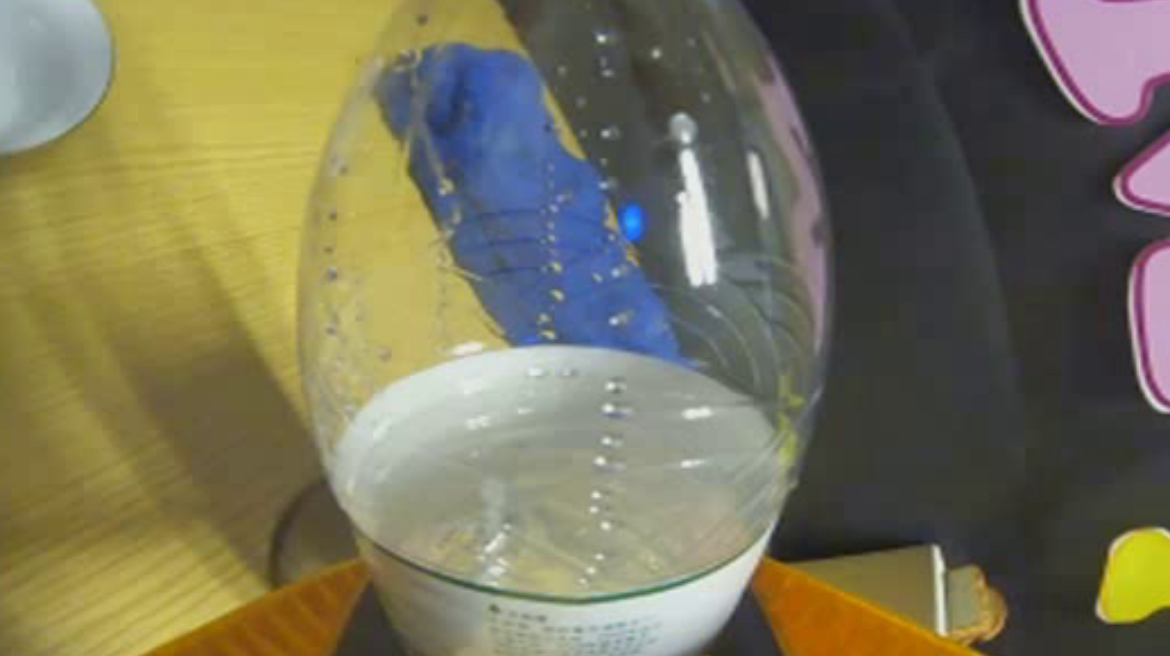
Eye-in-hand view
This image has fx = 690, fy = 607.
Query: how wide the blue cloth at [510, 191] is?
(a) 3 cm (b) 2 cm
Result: b
